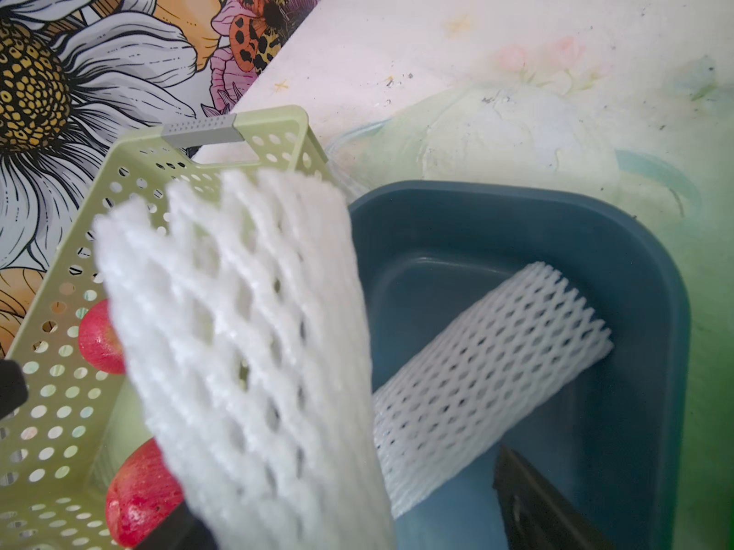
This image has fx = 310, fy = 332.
[INFO] the surface at (717, 530) distance to camera: 13 cm.
[INFO] distance the surface at (632, 164) to the surface at (388, 118): 19 cm.
[INFO] viewer distance to the surface at (522, 303): 16 cm.
[INFO] point-to-point distance the surface at (717, 530)–the surface at (522, 303): 12 cm.
